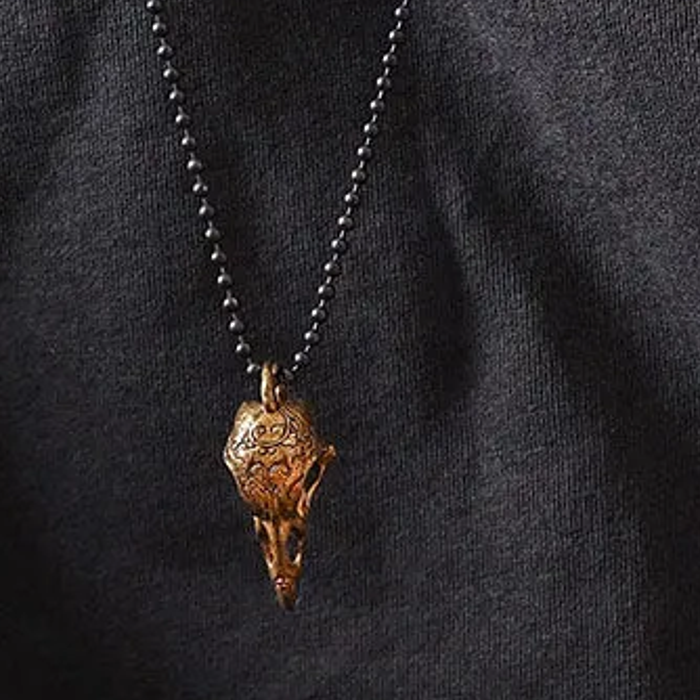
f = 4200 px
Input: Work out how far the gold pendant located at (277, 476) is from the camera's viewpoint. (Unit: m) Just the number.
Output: 0.994
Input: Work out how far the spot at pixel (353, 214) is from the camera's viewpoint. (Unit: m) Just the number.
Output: 0.993
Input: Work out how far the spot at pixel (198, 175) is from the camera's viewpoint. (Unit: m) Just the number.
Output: 0.997
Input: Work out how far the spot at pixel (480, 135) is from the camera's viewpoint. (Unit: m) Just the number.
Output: 0.988
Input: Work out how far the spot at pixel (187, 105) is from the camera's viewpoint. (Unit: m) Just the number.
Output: 0.996
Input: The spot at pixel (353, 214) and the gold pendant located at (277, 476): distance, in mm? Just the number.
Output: 64
